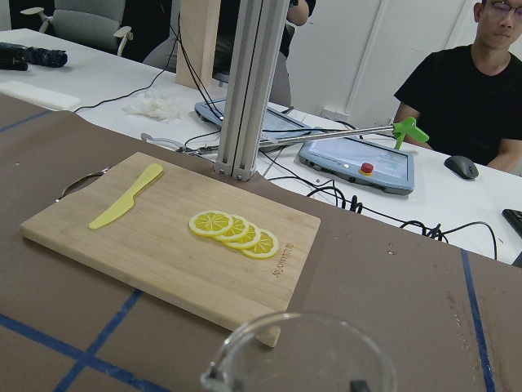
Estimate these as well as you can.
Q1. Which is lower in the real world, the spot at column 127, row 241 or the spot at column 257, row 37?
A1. spot at column 127, row 241

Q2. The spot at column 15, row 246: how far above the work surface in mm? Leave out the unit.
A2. 0

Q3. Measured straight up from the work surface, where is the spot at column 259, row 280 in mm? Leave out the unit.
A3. 17

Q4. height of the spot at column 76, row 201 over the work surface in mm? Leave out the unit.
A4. 17

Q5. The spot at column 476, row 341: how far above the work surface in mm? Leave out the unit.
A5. 0

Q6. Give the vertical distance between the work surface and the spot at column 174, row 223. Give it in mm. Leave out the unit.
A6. 17

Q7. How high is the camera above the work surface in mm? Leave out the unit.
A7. 350

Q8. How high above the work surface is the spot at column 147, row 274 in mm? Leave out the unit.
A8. 17

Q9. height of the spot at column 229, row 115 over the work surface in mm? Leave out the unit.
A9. 114

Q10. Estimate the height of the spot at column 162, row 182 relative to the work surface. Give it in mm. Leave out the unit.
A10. 17

